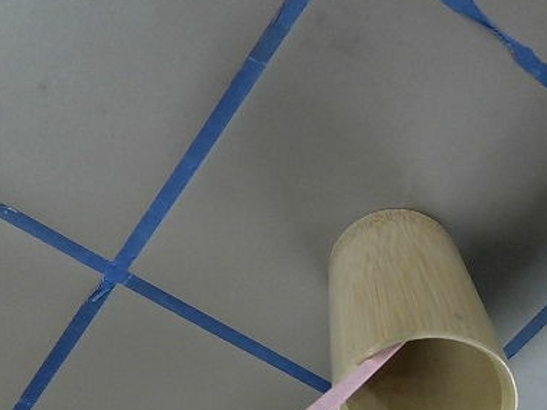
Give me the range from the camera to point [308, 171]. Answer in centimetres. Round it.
38

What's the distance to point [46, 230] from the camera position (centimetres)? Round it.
40

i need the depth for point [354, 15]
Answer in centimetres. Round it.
34

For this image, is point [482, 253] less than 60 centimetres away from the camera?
Yes.

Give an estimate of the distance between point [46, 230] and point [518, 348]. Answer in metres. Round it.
0.30

